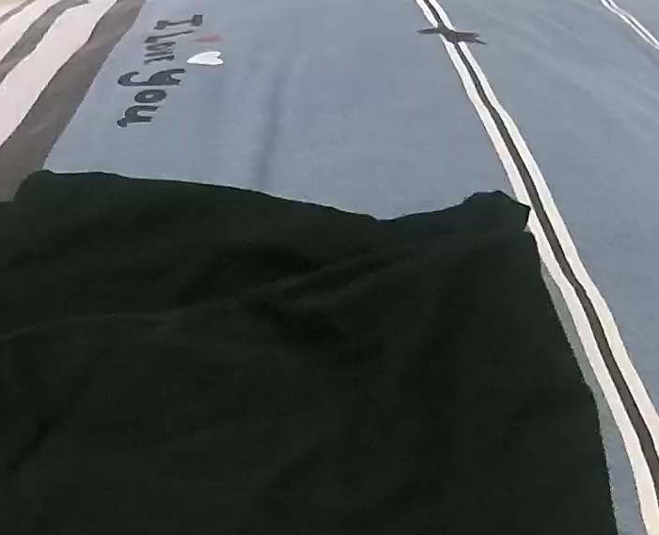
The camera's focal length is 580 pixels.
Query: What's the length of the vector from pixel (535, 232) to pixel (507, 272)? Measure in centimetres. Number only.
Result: 4.5
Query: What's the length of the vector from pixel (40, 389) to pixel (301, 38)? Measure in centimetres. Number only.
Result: 29.7
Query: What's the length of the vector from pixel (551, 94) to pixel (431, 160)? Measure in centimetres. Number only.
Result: 10.9
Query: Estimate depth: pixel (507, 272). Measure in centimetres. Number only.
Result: 17.5
